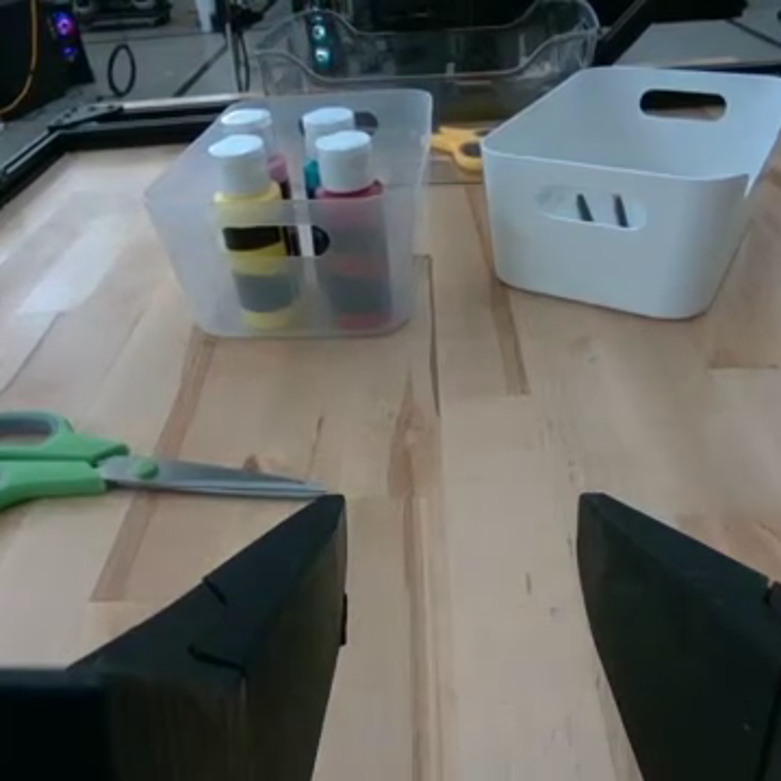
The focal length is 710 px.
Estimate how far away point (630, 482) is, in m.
0.284
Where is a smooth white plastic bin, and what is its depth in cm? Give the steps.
Pixel: (547, 165)
Opposite edges: (484, 180), (750, 200)
Size in pixels = √((750 − 484)² + (200 − 180)²) = 267 px
True size ≈ 13.1 cm
Distance = focal length × true size / size in pixels = 710 × 13.1 / 267 = 34.8 cm
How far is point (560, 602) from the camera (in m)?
0.242
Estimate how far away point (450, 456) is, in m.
0.305
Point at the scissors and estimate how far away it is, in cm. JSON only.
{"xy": [16, 456], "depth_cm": 31.1}
